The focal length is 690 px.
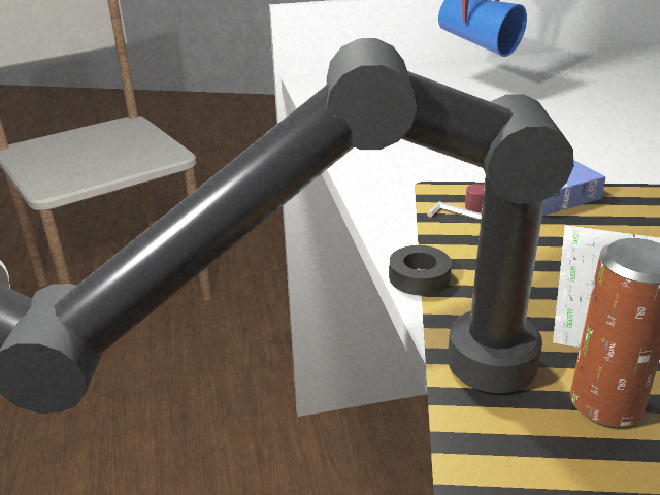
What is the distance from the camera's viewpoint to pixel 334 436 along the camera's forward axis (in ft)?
5.27

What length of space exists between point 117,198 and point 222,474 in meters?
1.45

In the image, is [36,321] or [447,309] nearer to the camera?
[36,321]

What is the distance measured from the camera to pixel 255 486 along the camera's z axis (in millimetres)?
1492

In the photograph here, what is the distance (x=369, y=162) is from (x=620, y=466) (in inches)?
20.84

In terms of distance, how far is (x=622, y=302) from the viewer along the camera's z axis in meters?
0.45

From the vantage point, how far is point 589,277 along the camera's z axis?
671mm

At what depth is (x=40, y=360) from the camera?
1.302ft

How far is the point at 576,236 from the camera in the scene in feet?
2.42

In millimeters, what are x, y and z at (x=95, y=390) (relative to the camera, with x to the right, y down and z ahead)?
(-594, 362, 1758)

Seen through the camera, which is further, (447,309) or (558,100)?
(558,100)

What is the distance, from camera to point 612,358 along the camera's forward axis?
0.47 metres

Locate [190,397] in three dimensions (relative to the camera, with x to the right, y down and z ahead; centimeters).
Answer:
(-34.8, 37.4, 172.7)

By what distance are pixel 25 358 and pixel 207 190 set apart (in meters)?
0.14

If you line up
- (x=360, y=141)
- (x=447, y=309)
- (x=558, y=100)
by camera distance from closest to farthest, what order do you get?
(x=360, y=141)
(x=447, y=309)
(x=558, y=100)

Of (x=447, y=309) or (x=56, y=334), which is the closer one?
(x=56, y=334)

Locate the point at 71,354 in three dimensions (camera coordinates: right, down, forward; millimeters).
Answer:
(-149, 61, 399)

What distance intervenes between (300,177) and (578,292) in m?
0.35

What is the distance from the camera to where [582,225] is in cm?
75.8

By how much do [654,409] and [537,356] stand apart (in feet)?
0.31

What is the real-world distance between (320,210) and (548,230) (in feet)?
2.26

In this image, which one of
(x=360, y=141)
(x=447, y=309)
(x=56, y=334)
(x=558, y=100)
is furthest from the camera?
(x=558, y=100)

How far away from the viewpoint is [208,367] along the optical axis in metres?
1.82
